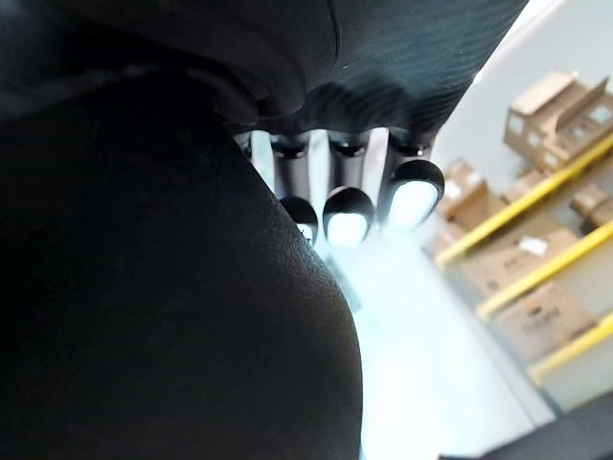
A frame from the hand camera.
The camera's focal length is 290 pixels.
Estimate the distance between the camera and the dark shell at (145, 287).
Answer:
I'd say 1.6 inches.
What distance separates the spot at (398, 59) from the camera?
Answer:
Somewhere near 2.5 inches.
what depth is the spot at (291, 101) at
Answer:
Roughly 2.4 inches from the viewpoint.
Need depth of the spot at (79, 16) from the camera.
Answer:
Roughly 1.7 inches.
How far into the scene is the spot at (278, 137), counting from the camera?
Answer:
Depth: 3.8 inches.
